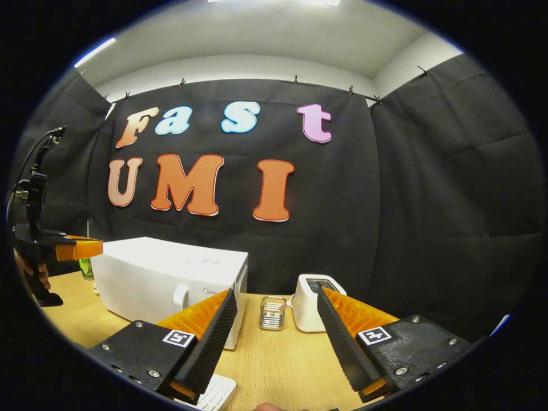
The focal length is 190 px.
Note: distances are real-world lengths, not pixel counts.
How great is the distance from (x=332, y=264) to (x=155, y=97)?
1.56m

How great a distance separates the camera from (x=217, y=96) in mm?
824

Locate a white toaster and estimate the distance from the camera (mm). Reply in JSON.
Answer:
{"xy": [310, 305], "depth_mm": 402}

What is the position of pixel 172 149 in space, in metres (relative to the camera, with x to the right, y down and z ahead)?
(-0.506, -0.322, 0.770)

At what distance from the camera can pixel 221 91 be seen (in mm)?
833

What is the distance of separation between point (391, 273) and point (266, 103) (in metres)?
1.14

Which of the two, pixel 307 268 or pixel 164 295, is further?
pixel 307 268

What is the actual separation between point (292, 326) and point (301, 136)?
0.90 meters

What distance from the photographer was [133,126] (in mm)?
774

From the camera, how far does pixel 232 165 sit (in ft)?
2.56

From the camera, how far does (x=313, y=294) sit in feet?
1.35

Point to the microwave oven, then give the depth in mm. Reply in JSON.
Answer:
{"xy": [164, 279], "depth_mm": 290}

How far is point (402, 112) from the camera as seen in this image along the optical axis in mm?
705

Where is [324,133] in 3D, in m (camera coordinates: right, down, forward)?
(0.255, -0.417, 0.834)

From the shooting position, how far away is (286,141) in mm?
814

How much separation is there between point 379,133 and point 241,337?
1.29 meters

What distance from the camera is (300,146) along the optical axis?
0.82m

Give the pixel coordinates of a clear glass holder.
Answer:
[272, 313]

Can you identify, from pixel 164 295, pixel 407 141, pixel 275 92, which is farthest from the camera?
pixel 275 92

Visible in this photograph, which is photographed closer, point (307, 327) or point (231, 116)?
point (307, 327)
